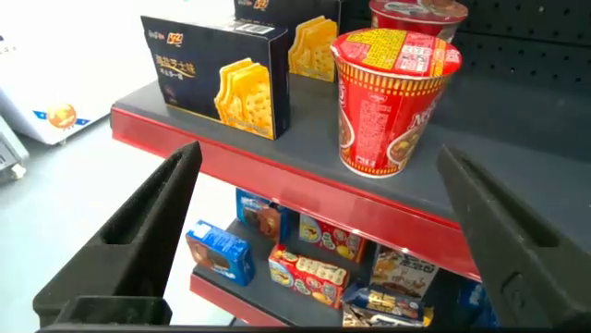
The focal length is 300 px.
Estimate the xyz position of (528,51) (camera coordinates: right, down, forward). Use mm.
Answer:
(303, -155, 385)

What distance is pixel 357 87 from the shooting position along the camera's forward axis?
22.0 centimetres

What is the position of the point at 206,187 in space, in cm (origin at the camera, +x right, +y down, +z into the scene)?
(-49.5, 8.9, 168.9)

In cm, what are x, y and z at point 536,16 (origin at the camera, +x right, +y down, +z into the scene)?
(29.5, -18.9, 36.2)

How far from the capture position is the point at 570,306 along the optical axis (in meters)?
0.06

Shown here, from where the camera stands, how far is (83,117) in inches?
81.03

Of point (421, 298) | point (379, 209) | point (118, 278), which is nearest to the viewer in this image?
point (118, 278)

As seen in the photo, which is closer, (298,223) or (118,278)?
(118,278)

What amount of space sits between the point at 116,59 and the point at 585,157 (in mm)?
2589

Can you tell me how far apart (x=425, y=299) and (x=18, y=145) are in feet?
7.03

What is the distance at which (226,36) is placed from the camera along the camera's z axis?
0.913 feet

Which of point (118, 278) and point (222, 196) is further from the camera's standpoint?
point (222, 196)

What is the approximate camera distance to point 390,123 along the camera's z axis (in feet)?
0.75

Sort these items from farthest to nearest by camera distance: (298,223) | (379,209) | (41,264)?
1. (41,264)
2. (298,223)
3. (379,209)

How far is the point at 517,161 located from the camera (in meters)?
0.29

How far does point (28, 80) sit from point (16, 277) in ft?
3.77

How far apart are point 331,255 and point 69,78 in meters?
2.15

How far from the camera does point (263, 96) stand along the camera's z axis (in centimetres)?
29.5

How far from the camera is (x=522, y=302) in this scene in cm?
7.7

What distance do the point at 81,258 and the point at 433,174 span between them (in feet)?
0.89

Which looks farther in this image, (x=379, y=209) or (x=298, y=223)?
(x=298, y=223)

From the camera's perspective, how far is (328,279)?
54.6 centimetres

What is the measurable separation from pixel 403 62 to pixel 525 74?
1.011 feet
